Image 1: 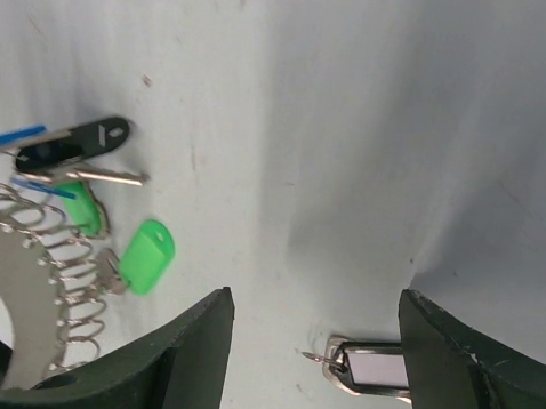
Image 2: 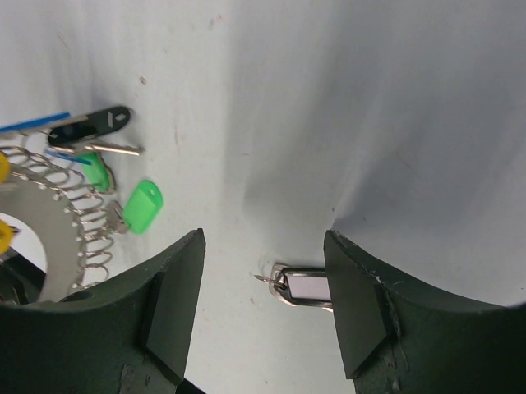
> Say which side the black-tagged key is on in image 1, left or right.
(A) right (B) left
B
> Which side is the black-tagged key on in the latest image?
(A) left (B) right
A
